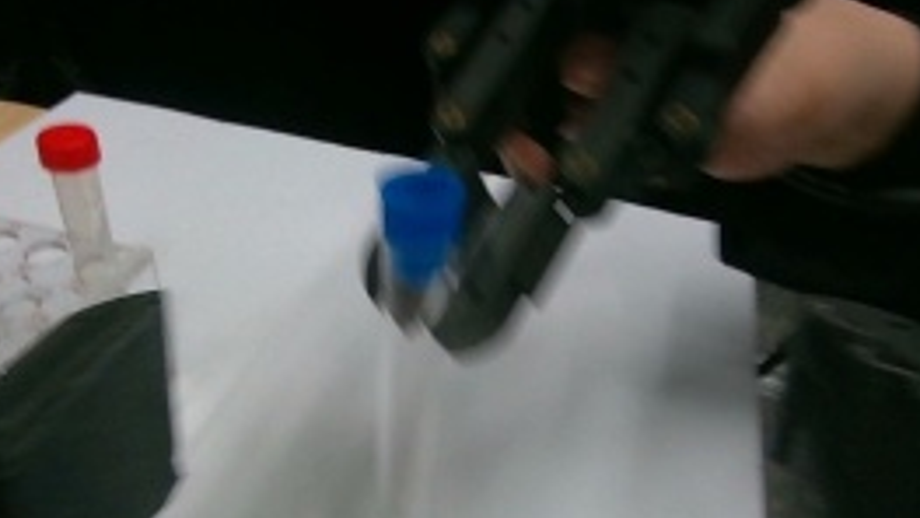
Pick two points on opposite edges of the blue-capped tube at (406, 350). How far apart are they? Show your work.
True size ≈ 1.5 cm
Edge pixels: (381, 349), (444, 352)
Size in the image = sqrt((444 - 381)^2 + (352 - 349)^2) = 63 px
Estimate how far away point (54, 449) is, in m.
0.069
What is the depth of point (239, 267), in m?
0.425
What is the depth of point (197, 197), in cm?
47.9
